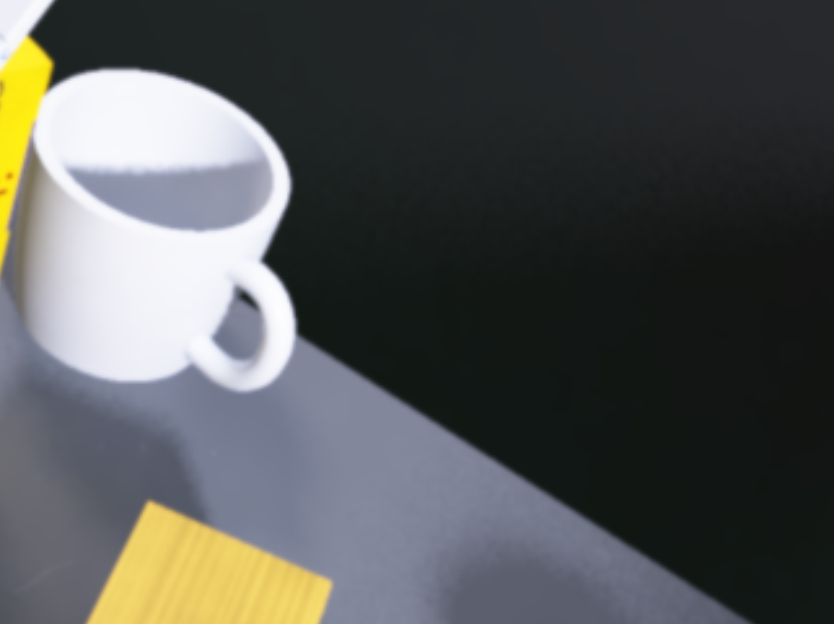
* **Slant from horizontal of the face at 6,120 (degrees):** 90°
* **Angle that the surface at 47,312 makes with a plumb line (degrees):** 10°
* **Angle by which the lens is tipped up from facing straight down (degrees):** 52°
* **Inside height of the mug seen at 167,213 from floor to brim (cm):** 7 cm
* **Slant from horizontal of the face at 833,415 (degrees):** 90°
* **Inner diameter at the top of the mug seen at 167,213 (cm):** 8 cm
